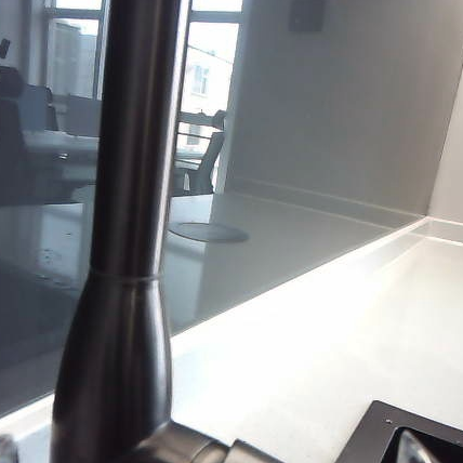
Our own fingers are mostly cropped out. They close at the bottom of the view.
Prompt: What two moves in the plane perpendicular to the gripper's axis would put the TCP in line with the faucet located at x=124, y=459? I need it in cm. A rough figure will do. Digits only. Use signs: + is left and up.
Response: 3, -6

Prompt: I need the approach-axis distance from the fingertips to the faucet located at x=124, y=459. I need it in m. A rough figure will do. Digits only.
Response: 0.04

